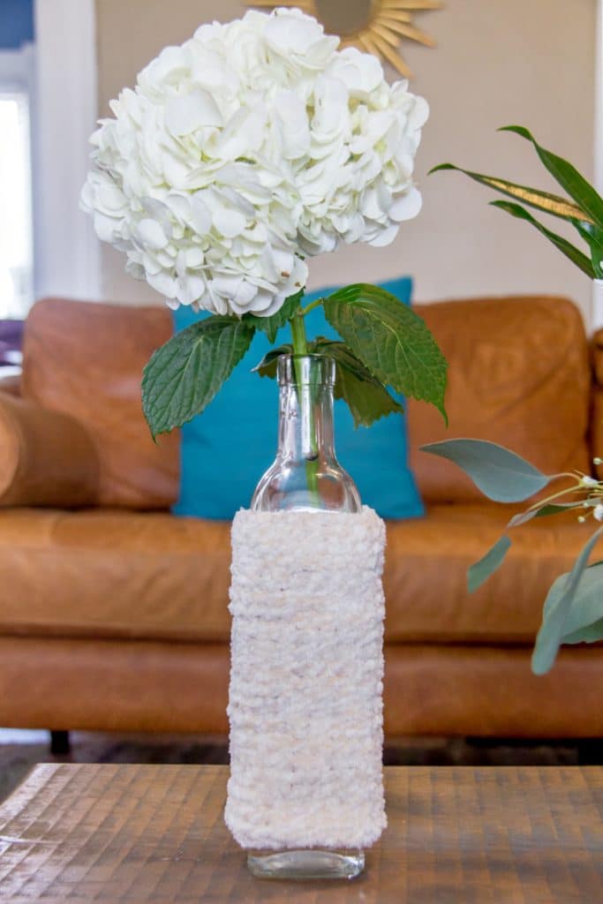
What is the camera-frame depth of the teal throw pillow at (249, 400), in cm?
241.0
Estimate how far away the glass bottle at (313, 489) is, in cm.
105.4
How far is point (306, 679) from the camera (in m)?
1.039
